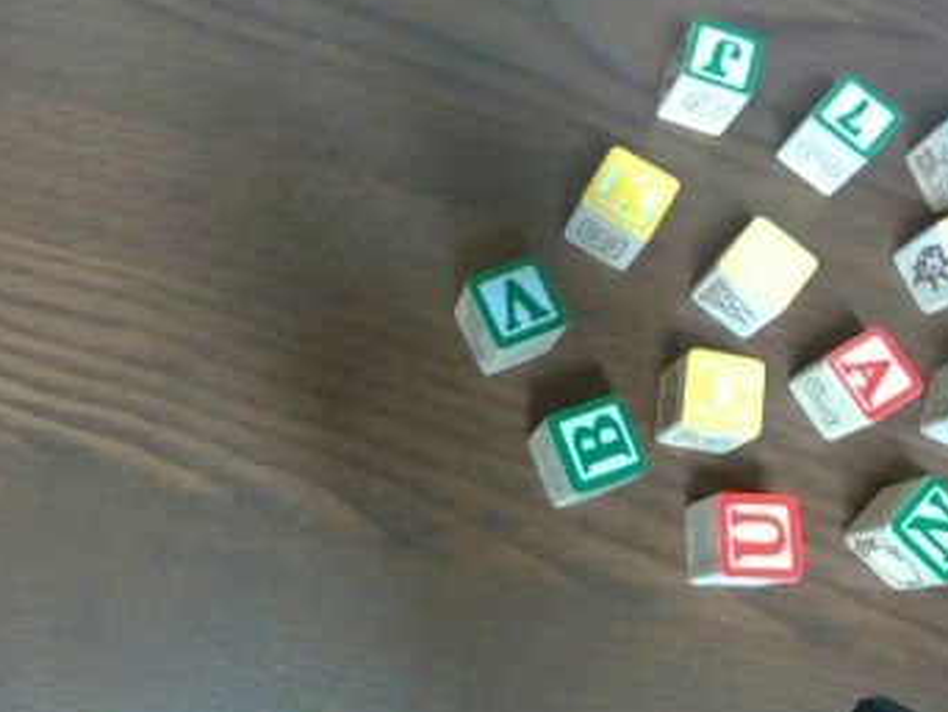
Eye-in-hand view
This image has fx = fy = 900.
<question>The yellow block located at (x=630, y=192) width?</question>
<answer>3.0 cm.</answer>
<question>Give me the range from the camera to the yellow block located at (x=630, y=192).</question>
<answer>34.6 cm.</answer>
